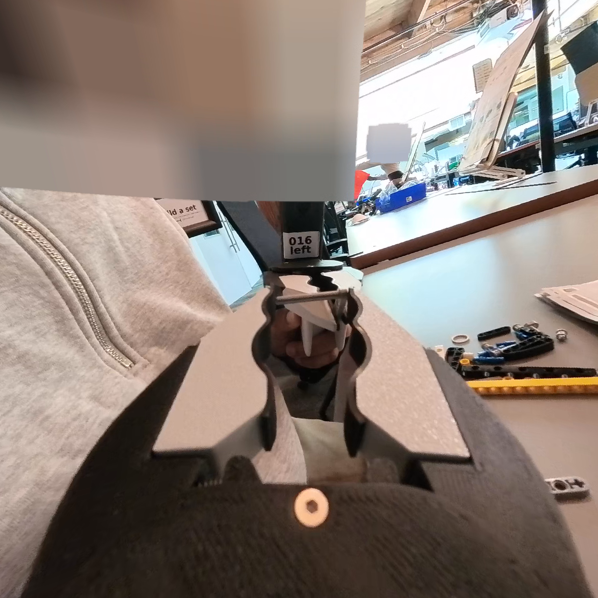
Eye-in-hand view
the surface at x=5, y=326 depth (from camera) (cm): 13.0
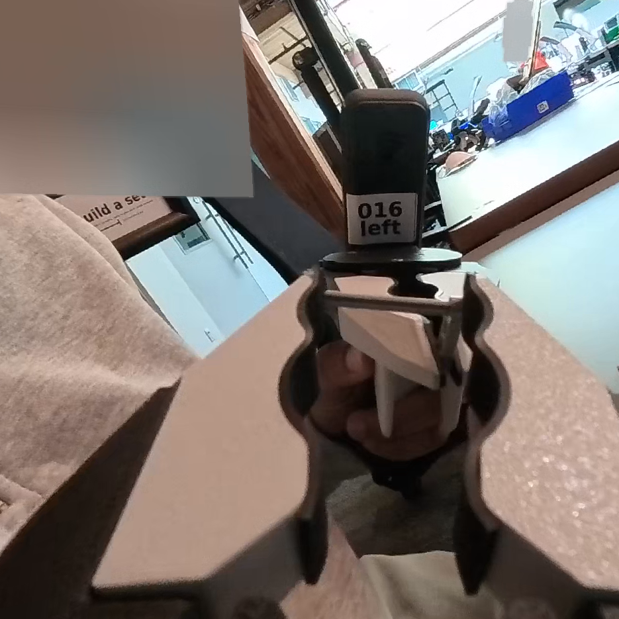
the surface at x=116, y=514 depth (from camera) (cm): 7.6
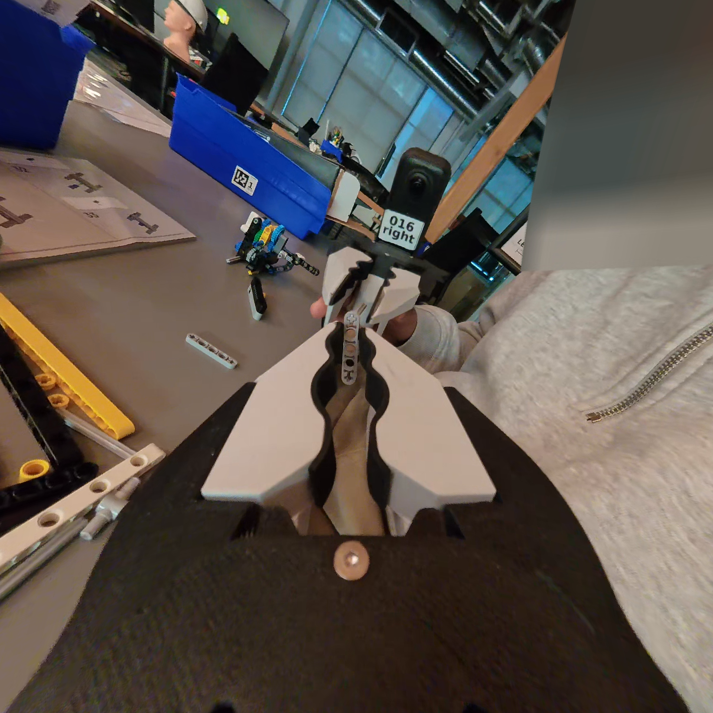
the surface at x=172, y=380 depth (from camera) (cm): 18.2
